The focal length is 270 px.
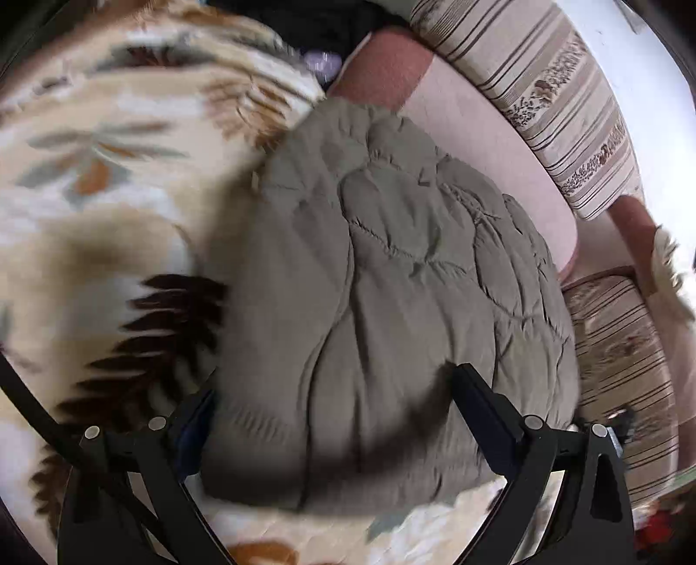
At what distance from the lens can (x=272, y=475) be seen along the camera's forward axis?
7.4cm

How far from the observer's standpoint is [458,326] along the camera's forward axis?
4.88 inches

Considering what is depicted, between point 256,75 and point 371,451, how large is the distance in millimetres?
381

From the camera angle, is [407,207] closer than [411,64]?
Yes

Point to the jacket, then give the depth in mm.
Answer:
(391,283), 119 mm

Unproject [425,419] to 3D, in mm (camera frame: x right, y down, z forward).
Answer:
(33, 53, 99)

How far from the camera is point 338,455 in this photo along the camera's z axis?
0.273ft

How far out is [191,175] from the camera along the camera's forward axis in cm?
16.7

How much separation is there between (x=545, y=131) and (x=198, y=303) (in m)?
0.648

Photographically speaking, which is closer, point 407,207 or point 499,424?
point 499,424

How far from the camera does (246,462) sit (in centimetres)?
7.2

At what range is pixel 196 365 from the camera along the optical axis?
130 mm

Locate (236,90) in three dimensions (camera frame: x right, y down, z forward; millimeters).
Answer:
(-124, -225, 220)

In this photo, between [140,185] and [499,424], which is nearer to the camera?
[499,424]

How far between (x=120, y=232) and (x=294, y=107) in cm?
25.9

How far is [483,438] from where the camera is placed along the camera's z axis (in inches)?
3.04

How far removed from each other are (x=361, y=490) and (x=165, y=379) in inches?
4.44

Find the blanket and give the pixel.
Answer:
(108,196)

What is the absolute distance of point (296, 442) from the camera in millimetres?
80
